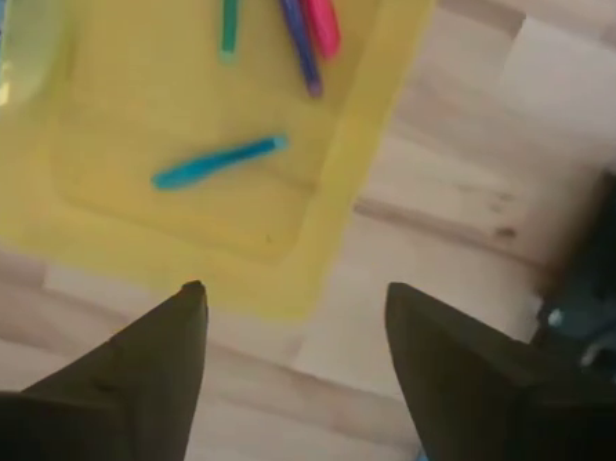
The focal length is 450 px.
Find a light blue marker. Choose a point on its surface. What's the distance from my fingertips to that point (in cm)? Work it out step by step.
Where the fingertips would meet: pixel (299, 304), depth ≈ 10.9 cm
Light blue marker: pixel (217, 164), depth ≈ 28.6 cm
Ahead = object depth - fingertip depth = 28.6 - 10.9 = 17.7 cm
Right of the fingertips ≈ -3.5 cm
Down from the fingertips ≈ -5.9 cm
Total distance = √(ahead² + right² + down²) = √(17.7² + (-3.5)² + (-5.9)²) = 19.0 cm
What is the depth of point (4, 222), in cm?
29.7
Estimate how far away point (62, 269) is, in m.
0.314
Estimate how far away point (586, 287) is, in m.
0.293
